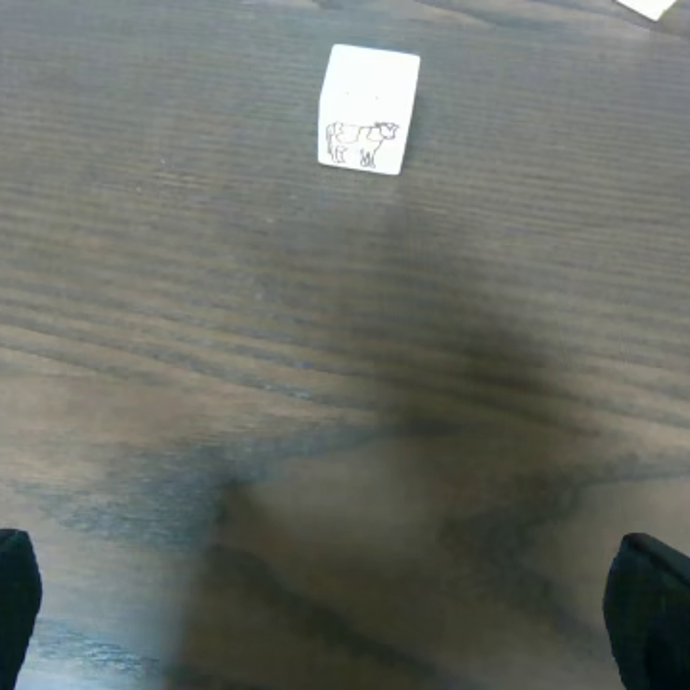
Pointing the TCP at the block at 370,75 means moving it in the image up.
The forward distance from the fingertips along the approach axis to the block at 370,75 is 15.7 centimetres.
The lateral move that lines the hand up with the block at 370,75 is 1.9 centimetres right.
